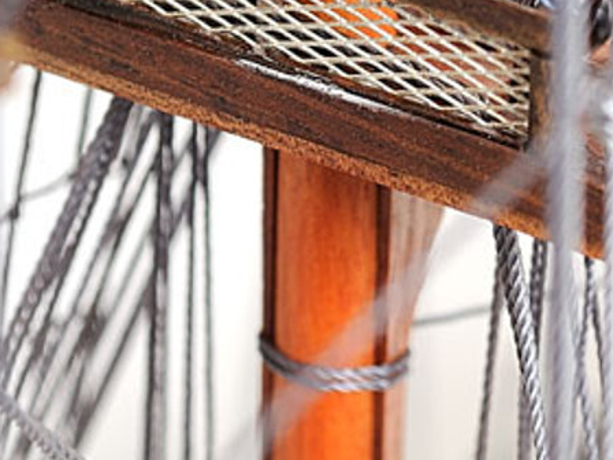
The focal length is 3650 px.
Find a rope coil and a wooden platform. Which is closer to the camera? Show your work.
Rope coil: pixel (334, 373), depth ~ 31.3 cm
Wooden platform: pixel (366, 119), depth ~ 27.5 cm
Comparison: 27.5 < 31.3
Answer: wooden platform
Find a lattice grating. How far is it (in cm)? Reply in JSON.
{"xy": [253, 2], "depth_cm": 27.7}
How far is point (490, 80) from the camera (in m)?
0.269
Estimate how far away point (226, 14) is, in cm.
27.8
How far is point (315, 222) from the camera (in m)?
0.306
